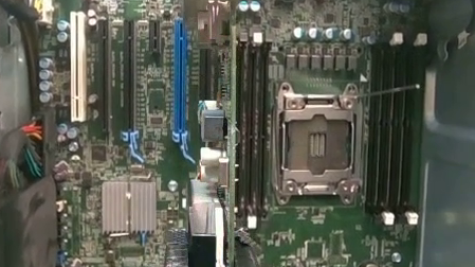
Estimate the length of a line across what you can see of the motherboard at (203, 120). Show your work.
Physical size: about 30.6 cm
Edge pixels: (56, 120), (421, 120)
Size in pixels = 421 - 56 = 365 px
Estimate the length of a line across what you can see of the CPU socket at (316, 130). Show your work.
Physical size: about 8.4 cm
Edge pixels: (315, 195), (317, 94)
Size in pixels = sqrt((317 - 315)^2 + (195 - 94)^2) = 101 px
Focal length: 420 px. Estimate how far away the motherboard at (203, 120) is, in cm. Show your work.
Distance from the camera = focal length * physical size / size in pixels = 420 * 30.6 / 365 = 35.2 cm
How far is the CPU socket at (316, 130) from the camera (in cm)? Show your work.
Distance from the camera = focal length * physical size / size in pixels = 420 * 8.4 / 101 = 34.9 cm
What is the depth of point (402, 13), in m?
0.345
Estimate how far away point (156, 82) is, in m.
0.343
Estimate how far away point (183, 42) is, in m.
0.335
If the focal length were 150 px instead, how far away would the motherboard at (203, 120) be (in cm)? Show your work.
Distance from the camera = focal length * physical size / size in pixels = 150 * 30.6 / 365 = 12.6 cm
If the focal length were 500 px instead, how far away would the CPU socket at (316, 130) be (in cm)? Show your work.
Distance from the camera = focal length * physical size / size in pixels = 500 * 8.4 / 101 = 41.6 cm
